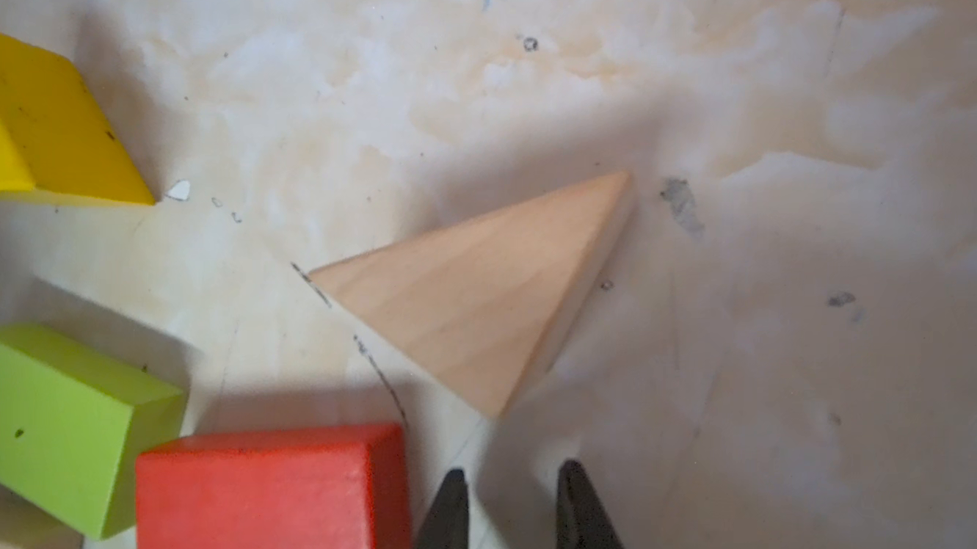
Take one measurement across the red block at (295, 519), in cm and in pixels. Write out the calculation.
Physical span ~ 6.0 cm
Endpoints: (137, 524), (410, 516)
Apparent span = sqrt((410 - 137)**2 + (524 - 516)**2) = 273 px
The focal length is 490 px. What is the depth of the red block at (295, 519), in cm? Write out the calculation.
Distance = focal length * physical span / apparent span = 490 * 6.0 / 273 = 10.8 cm
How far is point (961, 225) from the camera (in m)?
0.085
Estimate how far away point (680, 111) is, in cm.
10.0
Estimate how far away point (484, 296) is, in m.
0.076
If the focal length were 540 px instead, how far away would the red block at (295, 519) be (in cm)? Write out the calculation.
Distance = focal length * physical span / apparent span = 540 * 6.0 / 273 = 11.9 cm
